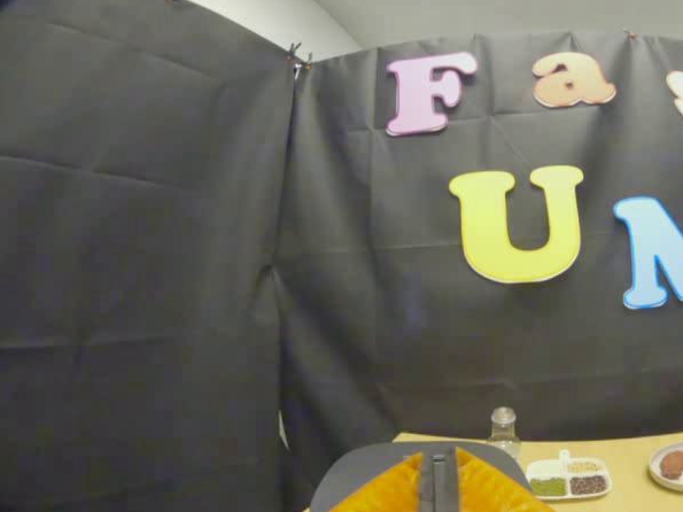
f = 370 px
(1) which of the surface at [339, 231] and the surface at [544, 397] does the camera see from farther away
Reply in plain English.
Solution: Of the two, the surface at [339, 231] and the surface at [544, 397], the farther is the surface at [339, 231].
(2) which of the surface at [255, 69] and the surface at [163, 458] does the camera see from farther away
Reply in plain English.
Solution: Of the two, the surface at [255, 69] and the surface at [163, 458], the farther is the surface at [255, 69].
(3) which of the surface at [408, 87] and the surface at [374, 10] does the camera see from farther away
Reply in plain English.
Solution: Of the two, the surface at [408, 87] and the surface at [374, 10], the farther is the surface at [374, 10].
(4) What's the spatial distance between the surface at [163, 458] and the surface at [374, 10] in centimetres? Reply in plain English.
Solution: Between the surface at [163, 458] and the surface at [374, 10], the distance is 343.6 cm.
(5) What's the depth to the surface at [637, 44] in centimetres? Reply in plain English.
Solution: Measured from the camera, the surface at [637, 44] is 74.5 cm away.
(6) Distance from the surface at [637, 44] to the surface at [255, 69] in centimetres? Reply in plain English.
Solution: The segment joining the surface at [255, 69] and the surface at [637, 44] has a length of 136.6 cm.
